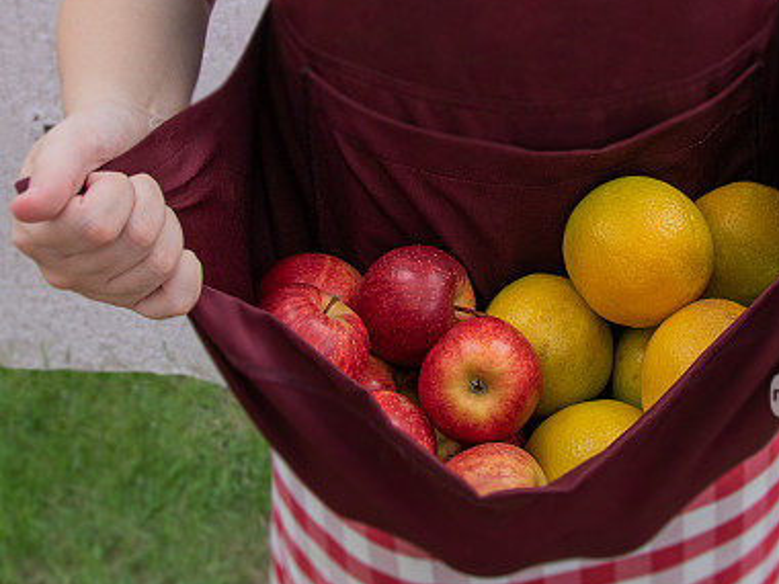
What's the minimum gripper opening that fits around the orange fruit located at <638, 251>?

3.1 inches or so.

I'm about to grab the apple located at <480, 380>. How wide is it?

Best guess: 2.7 inches.

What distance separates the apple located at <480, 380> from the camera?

I'd say 45.4 inches.

